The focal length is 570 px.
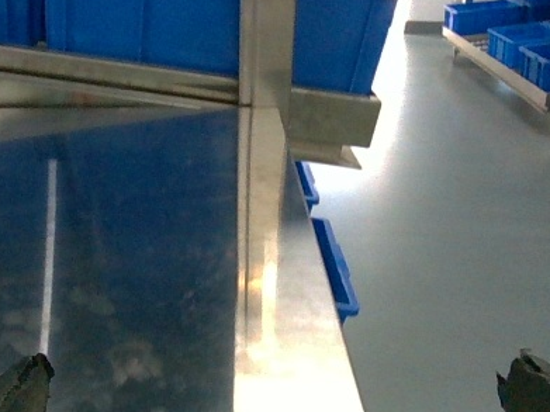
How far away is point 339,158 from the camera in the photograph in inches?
33.04

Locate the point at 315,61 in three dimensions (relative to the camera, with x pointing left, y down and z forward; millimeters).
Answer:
(-54, -197, 797)

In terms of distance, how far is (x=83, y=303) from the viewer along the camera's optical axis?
354 millimetres

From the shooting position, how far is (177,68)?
0.773m

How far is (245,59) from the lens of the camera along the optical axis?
70.3cm

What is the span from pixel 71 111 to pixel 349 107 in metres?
0.371

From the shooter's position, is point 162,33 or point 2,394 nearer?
point 2,394

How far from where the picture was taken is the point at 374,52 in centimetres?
79.5

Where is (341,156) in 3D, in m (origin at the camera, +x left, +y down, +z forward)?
(-0.094, -0.070, 0.839)

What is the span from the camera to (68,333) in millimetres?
325

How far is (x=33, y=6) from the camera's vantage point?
31.26 inches

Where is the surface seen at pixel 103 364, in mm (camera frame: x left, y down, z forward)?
(96, 89, 303)

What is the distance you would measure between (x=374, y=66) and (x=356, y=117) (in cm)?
7.1

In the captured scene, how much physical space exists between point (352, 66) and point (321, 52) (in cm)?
4.8

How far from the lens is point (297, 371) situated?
1.013 ft

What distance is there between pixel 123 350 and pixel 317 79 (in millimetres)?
576

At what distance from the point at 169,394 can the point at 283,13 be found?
51.3cm

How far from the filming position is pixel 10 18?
2.585 feet

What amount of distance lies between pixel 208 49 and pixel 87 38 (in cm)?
16.4
